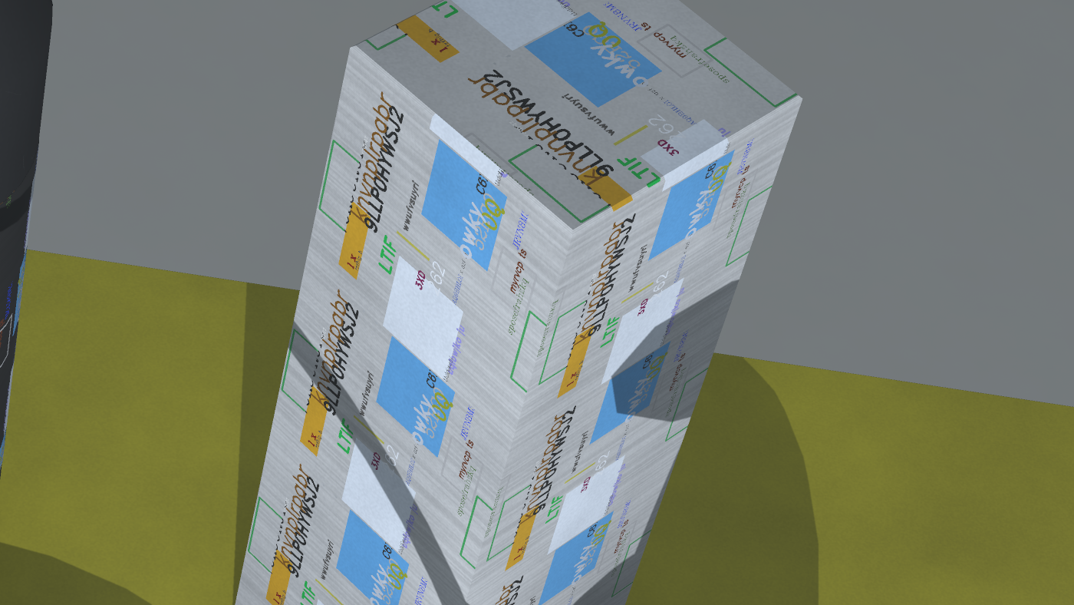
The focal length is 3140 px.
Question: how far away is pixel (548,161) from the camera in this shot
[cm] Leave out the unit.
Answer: 65.5

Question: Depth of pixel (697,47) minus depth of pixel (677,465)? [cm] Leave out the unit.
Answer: -18.8

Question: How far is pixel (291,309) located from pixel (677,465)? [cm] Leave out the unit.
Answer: 11.8

